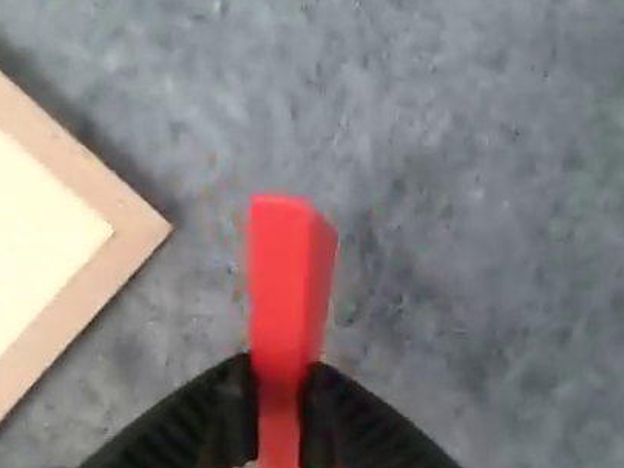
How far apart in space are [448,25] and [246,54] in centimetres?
5.4

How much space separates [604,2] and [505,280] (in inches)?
3.18

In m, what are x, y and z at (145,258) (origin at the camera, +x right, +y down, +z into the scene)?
(-0.039, 0.006, 0.166)

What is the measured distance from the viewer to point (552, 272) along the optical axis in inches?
7.54

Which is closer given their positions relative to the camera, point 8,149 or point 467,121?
point 8,149

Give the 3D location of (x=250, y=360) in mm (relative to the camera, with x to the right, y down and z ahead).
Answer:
(-11, 23, 126)

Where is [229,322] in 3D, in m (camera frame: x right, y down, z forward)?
(-0.021, 0.023, 0.178)

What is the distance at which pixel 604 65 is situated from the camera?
19.4cm

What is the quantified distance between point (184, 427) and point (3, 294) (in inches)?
3.21

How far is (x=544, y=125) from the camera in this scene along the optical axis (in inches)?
7.52

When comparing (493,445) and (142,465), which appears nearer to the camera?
(142,465)

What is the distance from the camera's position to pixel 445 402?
187 mm

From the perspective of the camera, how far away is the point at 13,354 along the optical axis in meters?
0.161

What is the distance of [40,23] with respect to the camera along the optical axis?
0.556ft

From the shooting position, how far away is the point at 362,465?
0.327 ft

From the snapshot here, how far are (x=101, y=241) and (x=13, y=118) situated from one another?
0.033m

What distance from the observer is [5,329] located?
0.166 meters

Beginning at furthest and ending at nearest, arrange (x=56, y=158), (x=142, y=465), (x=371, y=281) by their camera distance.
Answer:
1. (x=371, y=281)
2. (x=56, y=158)
3. (x=142, y=465)

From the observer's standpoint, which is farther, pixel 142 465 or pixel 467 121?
pixel 467 121

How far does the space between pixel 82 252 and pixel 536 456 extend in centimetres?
13.3

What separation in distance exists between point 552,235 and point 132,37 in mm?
121

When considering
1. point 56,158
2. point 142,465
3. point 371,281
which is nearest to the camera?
point 142,465

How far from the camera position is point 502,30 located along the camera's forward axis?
0.188 meters
